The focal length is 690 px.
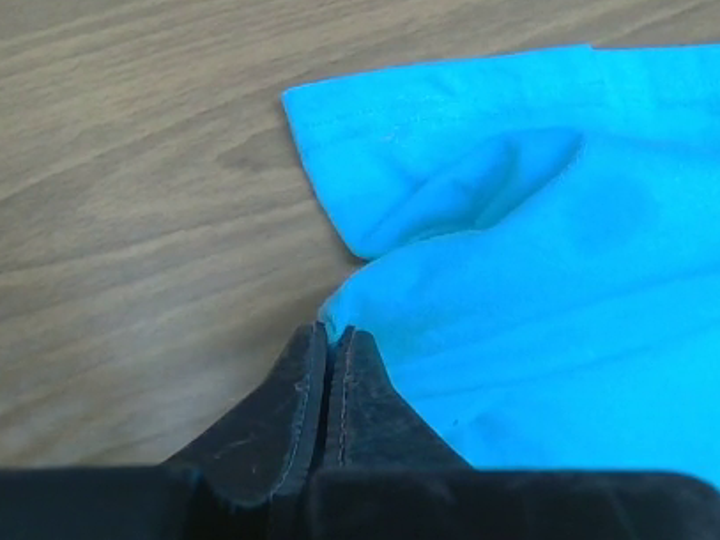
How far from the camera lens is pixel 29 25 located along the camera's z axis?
208 mm

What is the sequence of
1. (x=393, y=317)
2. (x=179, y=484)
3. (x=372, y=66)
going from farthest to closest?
1. (x=372, y=66)
2. (x=393, y=317)
3. (x=179, y=484)

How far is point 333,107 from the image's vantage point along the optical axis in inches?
8.41

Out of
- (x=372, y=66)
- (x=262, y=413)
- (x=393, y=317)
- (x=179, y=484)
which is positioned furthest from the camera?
(x=372, y=66)

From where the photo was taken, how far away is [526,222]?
20.2cm

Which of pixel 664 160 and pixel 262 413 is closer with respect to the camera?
pixel 262 413

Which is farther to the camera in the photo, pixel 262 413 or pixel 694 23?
pixel 694 23

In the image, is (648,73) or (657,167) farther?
(648,73)

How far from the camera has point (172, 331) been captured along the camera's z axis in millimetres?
201

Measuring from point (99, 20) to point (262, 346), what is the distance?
0.365 feet

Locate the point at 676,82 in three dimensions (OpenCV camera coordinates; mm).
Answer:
(106, -63, 229)

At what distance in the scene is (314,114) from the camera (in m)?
0.213

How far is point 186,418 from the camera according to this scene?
19.8 cm

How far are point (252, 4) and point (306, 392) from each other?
15.5cm

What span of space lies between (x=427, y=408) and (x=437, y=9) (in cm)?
12.7

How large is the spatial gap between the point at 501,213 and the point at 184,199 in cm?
9.5

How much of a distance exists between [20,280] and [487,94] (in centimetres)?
15.2

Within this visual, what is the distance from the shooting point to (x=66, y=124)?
0.673ft

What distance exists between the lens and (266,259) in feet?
0.678

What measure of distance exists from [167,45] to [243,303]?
0.273ft

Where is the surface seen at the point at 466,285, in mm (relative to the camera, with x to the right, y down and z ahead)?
(30, 5, 199)

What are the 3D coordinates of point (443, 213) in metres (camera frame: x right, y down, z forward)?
(0.026, -0.017, 0.213)

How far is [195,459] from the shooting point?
8.0 cm
